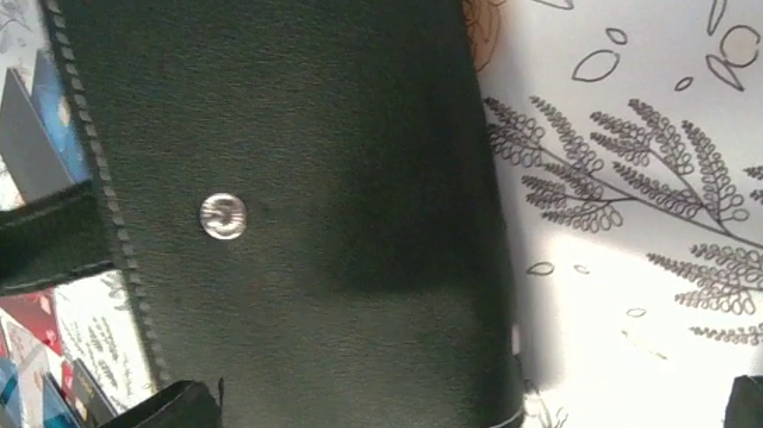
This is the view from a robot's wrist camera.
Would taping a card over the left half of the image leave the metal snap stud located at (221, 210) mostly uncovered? No.
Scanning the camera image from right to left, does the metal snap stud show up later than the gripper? Yes.
